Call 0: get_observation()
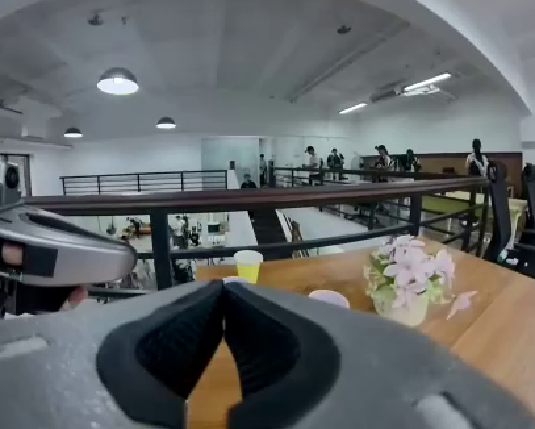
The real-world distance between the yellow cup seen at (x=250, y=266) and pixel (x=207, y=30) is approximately 12 ft.
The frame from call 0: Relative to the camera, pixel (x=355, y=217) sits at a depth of 12 ft.
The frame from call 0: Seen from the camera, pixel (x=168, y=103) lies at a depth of 14 ft.
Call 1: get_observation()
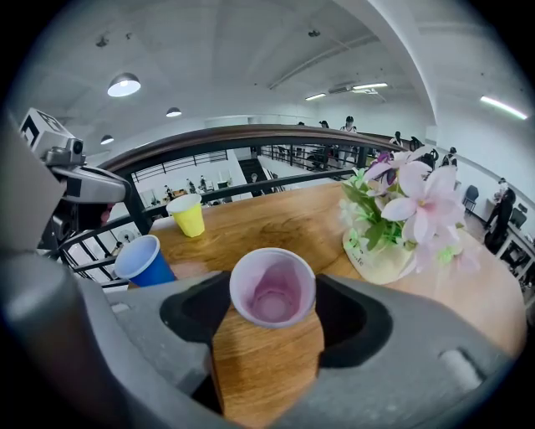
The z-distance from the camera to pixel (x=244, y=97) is 13 ft.
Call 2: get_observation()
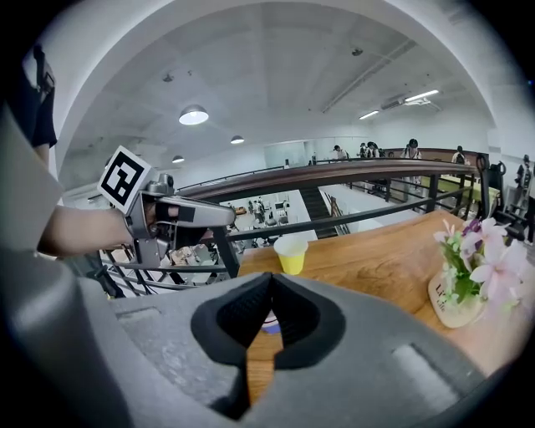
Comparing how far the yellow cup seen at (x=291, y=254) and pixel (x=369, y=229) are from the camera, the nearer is the yellow cup seen at (x=291, y=254).
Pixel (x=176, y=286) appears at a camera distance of 2 ft.
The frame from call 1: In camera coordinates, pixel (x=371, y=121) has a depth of 11 ft.
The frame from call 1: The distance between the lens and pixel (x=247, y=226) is 1 ft.
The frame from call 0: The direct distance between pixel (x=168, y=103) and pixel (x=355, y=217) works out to 17 ft.
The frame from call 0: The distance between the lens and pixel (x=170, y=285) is 2 ft.
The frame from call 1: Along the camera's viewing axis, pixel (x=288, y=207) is 1 ft out.
